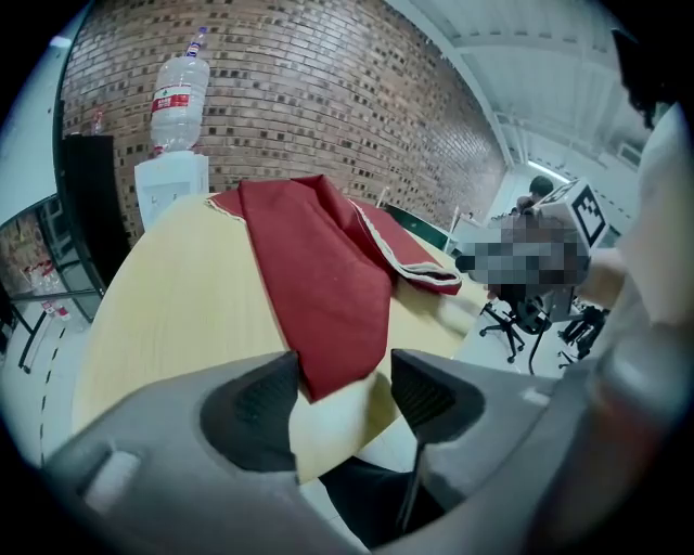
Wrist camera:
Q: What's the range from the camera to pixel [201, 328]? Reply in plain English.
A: Approximately 10.2 cm.
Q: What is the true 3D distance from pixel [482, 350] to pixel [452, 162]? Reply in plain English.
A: About 224.8 cm apart.
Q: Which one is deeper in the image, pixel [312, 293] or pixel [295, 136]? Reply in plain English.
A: pixel [295, 136]
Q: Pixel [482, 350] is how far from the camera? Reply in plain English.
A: Around 111.9 cm.
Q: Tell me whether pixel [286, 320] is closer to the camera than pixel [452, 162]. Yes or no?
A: Yes.
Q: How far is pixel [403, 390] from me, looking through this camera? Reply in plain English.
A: Roughly 7.7 cm from the viewpoint.
